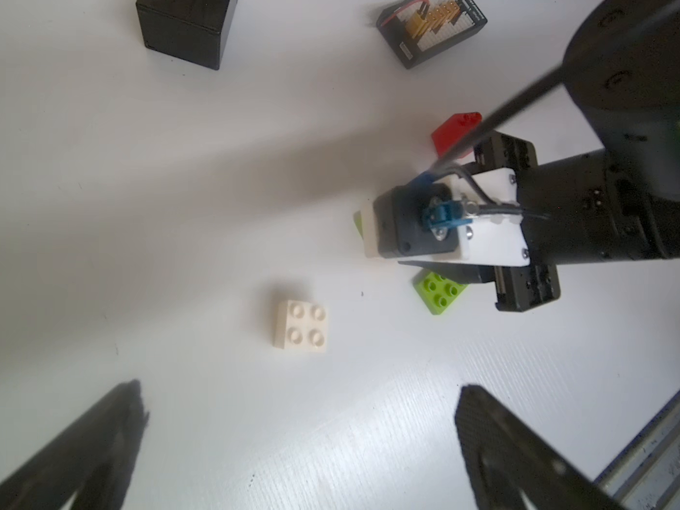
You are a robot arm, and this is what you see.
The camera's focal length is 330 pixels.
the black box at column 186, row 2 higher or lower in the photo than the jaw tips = Higher.
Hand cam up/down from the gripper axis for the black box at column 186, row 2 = Up.
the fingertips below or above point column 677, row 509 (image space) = Above.
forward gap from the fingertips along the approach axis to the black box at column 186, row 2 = 0.25 meters.
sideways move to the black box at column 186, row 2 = Left by 0.09 meters.
